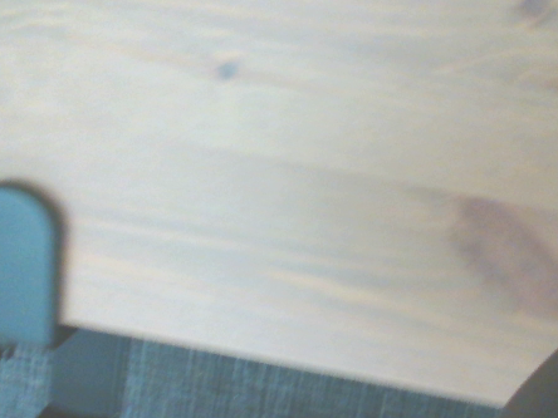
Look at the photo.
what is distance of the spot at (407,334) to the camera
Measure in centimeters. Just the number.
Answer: 29.8
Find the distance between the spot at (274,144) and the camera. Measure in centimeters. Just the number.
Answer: 29.0
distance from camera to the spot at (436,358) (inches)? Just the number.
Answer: 11.8
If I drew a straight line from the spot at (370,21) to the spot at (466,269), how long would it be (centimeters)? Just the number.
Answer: 10.0
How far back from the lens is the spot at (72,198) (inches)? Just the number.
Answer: 11.9
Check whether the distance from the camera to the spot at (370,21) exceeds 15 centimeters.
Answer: Yes
